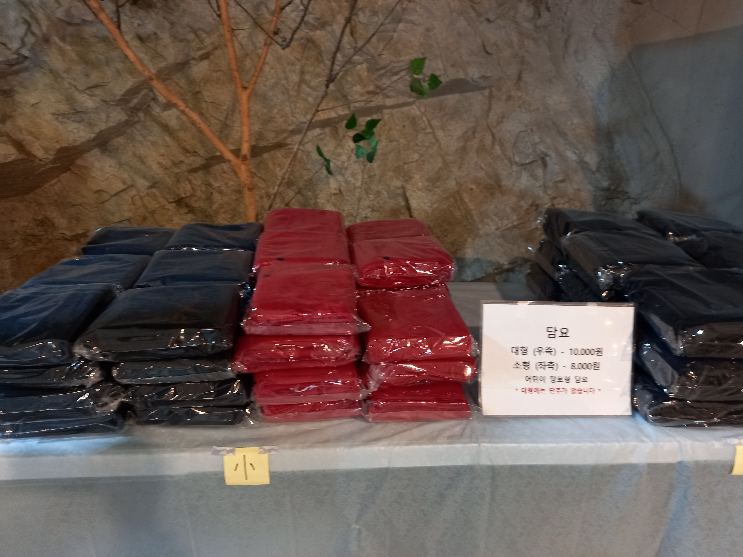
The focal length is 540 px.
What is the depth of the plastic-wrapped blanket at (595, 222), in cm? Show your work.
Edges: (544, 232), (658, 233)
Actual span ≈ 32.6 cm
Apparent span = √((658 - 544)² + (233 - 232)²) = 114 px
Distance from the camera = focal length · actual span / apparent span = 540 · 32.6 / 114 = 154.4 cm
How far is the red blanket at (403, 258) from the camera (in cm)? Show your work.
Edges: (355, 265), (451, 258)
Actual span ≈ 22.3 cm
Apparent span = √((451 - 355)² + (265 - 258)²) = 96 px
Distance from the camera = focal length · actual span / apparent span = 540 · 22.3 / 96 = 125.4 cm
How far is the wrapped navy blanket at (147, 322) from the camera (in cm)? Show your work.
Edges: (77, 339), (236, 327)
Actual span ≈ 28.8 cm
Apparent span = √((236 - 77)² + (339 - 327)²) = 159 px
Distance from the camera = focal length · actual span / apparent span = 540 · 28.8 / 159 = 97.8 cm
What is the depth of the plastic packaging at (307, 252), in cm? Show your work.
Edges: (256, 250), (348, 244)
Actual span ≈ 21.1 cm
Apparent span = √((348 - 256)² + (250 - 244)²) = 92 px
Distance from the camera = focal length · actual span / apparent span = 540 · 21.1 / 92 = 123.8 cm
